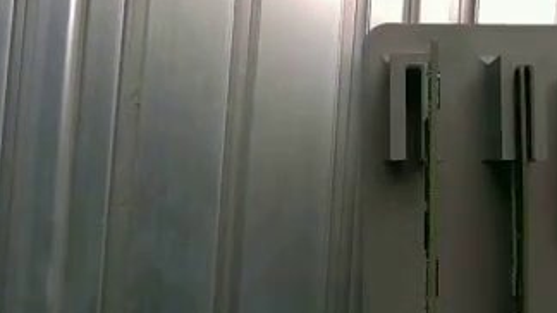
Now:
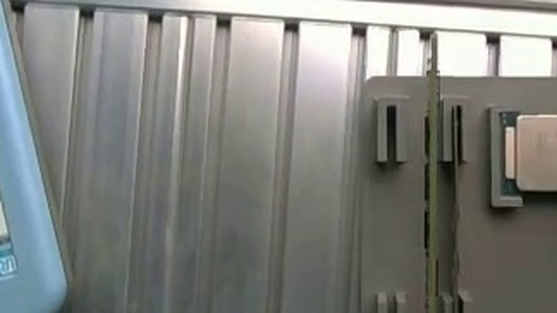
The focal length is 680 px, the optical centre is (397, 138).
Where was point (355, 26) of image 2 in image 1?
out of view
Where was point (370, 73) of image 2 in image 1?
[377, 18]
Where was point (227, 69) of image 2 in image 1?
[148, 12]
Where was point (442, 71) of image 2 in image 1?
[491, 16]
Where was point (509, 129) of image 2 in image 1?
out of view
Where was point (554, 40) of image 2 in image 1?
out of view
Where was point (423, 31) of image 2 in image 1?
out of view
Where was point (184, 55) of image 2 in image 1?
out of view
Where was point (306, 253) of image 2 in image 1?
[274, 309]
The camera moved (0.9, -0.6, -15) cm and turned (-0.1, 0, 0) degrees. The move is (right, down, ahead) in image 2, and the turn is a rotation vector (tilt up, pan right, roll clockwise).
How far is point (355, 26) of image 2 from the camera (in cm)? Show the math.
In image 1: out of view, so can't triangulate
Depth by eye ≈ 40.3 cm
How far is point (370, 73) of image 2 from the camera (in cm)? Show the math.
In image 1: (377, 18)
Lens distortion: small
With the camera's turn undone = (377, 18) rotated by (0.1, 0, 0) degrees = (377, 17)
Parallax in y = 17 - 73 = -56 px
Pixels from centre = 17 - 138 = -121 px
Depth = (focal length * move down - pixels from centre * move ahead) / parallax = (680 * (-0.6) - (-121) * (-15)) / (-56) = (-408 - 1815) / (-56) = -2223 / (-56) = 39.7 cm
